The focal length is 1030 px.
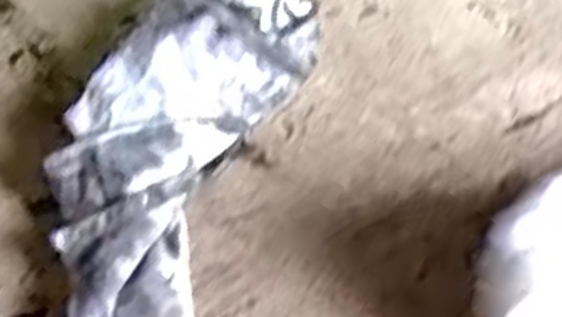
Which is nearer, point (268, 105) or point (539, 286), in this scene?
point (539, 286)

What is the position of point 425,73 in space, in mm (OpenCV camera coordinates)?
(79, -47, 560)

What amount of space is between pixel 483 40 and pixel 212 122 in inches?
6.27

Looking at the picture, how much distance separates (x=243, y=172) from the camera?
54.5 cm

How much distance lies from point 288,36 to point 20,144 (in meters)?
0.155

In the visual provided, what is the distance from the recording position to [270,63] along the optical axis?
54.2cm

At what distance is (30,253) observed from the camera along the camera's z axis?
534mm

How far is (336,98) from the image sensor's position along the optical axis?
557 mm

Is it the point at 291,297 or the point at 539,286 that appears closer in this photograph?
the point at 539,286

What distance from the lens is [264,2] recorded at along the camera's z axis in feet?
1.819

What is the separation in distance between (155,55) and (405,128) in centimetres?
13.8

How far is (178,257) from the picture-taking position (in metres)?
0.519

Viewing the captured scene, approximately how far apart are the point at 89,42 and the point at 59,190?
0.321 feet

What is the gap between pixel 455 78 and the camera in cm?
55.7

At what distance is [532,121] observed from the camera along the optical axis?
546 millimetres

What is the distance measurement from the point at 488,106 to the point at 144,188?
18.9 cm

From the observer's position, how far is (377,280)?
520 mm

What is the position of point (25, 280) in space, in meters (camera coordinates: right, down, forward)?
(-0.130, 0.061, 0.530)

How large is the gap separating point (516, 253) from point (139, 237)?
18.2cm

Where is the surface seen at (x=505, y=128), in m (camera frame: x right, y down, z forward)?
(0.120, -0.016, 0.546)

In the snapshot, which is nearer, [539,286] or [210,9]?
[539,286]
